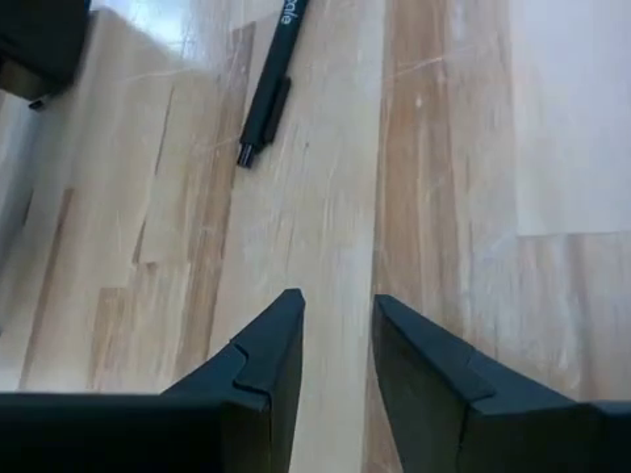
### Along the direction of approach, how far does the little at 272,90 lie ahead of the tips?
0.098 m

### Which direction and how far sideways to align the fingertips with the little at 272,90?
0.022 m to the left

